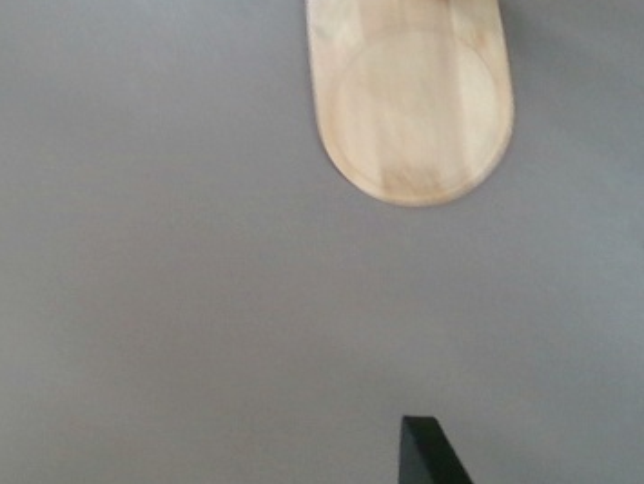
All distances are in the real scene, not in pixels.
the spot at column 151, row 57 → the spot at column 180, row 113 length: 4.9 cm
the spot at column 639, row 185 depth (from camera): 52.8 cm
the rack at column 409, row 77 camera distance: 51.3 cm
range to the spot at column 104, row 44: 52.7 cm
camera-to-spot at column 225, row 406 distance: 57.1 cm
